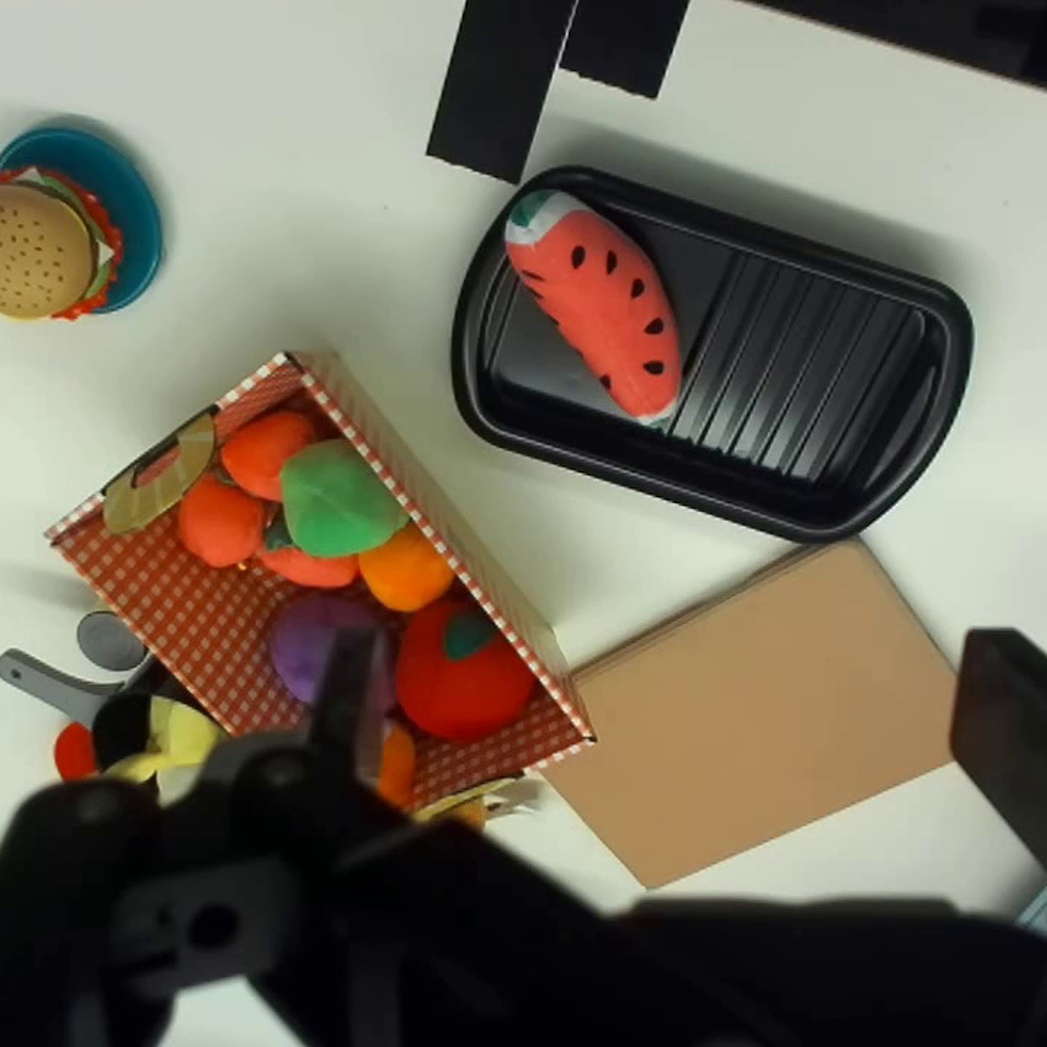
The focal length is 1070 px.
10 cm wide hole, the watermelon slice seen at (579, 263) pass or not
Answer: yes
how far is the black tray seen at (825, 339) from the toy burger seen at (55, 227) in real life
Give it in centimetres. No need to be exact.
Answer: Approximately 39 cm.
